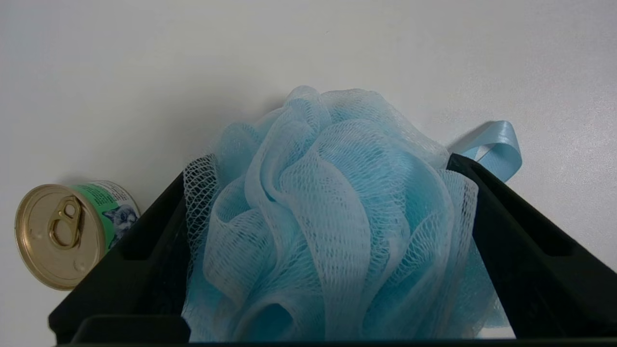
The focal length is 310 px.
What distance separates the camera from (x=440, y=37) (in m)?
0.159

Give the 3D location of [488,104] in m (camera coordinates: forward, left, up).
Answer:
(0.156, -0.093, 0.034)

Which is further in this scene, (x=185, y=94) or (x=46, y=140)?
(x=46, y=140)

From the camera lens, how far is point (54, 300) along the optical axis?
25.1cm

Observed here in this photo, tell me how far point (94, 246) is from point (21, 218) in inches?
2.31

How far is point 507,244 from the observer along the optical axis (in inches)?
3.31

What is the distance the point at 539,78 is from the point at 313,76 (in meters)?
0.113

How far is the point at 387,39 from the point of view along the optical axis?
6.53 inches

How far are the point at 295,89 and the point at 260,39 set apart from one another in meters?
0.043

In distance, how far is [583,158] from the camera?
147mm

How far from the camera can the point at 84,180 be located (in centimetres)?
23.2

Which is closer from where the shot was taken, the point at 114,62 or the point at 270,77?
the point at 270,77

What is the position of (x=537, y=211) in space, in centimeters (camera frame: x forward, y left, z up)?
(8.6, -6.5, -1.1)

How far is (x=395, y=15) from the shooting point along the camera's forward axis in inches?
6.44

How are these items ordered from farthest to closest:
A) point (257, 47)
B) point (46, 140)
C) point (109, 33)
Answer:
point (46, 140), point (109, 33), point (257, 47)

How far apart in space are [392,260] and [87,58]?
24.9 cm

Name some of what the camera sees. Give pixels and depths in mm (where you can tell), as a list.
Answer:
- small gold-lidded can (63, 233): 195 mm
- pouf (328, 217)

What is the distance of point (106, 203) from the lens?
0.197 meters
